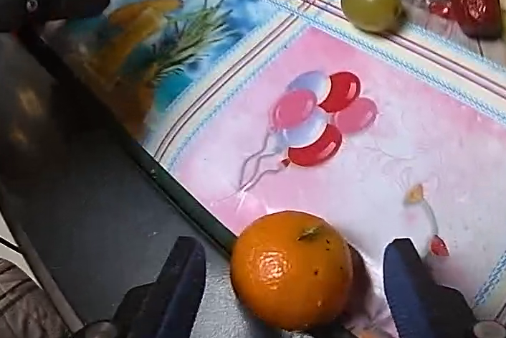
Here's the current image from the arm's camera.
How much is the width of the orange? Use cm.
Answer:
I'd estimate 3.6 centimeters.
Using depth, how far is the table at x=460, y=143 from the orange at x=292, y=269? Use cm.
Answer:
Around 8.1 centimeters.
I'm trying to tell which is farther from the camera, the orange or the table.
Answer:
The table is deeper.
